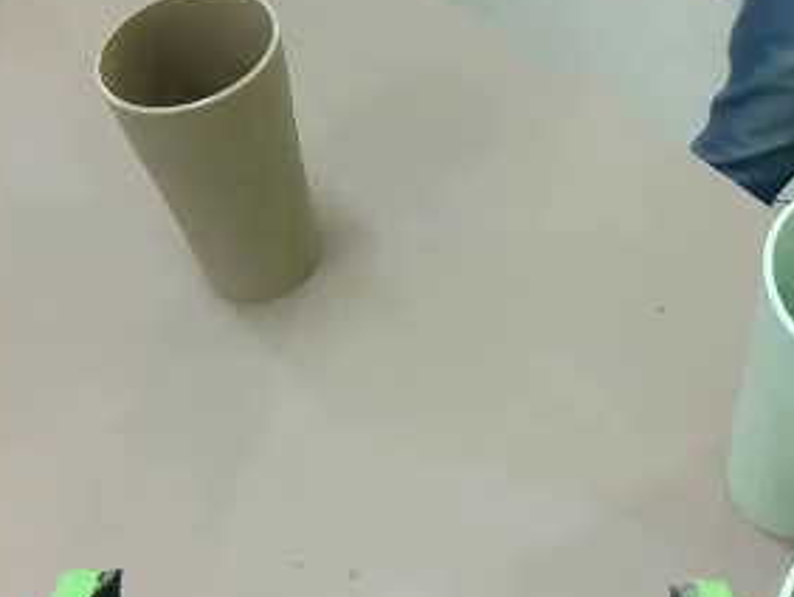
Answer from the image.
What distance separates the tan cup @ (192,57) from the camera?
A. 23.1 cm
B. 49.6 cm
B
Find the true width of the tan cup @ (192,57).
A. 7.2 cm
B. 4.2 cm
A
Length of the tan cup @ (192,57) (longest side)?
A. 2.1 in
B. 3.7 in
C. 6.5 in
C
